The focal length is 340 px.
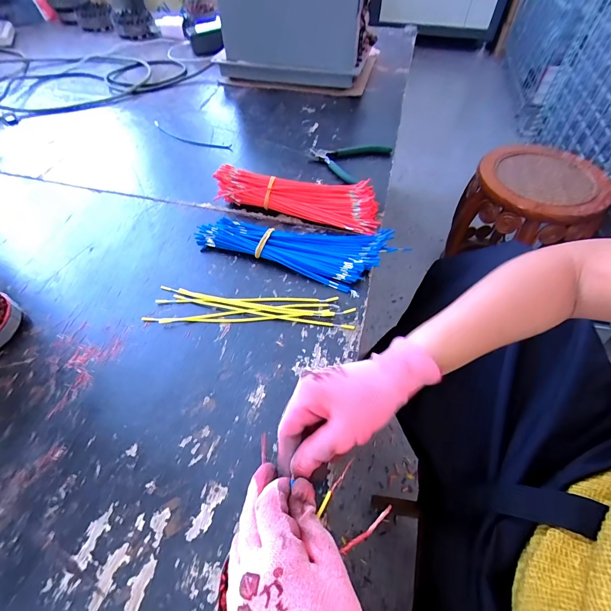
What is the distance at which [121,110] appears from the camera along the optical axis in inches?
29.01

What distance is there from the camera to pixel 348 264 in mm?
441

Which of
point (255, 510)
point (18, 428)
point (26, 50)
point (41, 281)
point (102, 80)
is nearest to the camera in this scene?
point (255, 510)

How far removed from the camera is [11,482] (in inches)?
12.42

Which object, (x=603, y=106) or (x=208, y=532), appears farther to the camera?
(x=603, y=106)

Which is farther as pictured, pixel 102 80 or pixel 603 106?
pixel 603 106

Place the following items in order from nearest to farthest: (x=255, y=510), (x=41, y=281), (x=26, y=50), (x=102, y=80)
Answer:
(x=255, y=510) < (x=41, y=281) < (x=102, y=80) < (x=26, y=50)

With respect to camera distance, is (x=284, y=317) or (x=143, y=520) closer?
(x=143, y=520)

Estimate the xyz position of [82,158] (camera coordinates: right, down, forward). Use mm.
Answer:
(-411, -271, 625)

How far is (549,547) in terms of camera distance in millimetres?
307

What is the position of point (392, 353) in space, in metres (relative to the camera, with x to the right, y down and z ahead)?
(0.075, 0.041, 0.293)

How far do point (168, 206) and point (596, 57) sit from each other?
1266 millimetres

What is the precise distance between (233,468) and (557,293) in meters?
0.339

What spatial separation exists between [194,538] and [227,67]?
922 millimetres

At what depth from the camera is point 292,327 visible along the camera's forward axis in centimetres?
40.7

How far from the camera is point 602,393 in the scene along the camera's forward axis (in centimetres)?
37.8

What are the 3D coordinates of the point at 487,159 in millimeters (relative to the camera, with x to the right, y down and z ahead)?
(500, -401, 931)

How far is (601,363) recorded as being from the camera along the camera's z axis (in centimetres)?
39.0

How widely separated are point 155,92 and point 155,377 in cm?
73.3

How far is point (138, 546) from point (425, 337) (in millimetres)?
298

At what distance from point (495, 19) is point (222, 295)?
2.457 meters

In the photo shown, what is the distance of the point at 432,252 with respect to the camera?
1216mm

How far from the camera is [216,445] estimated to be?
12.96 inches
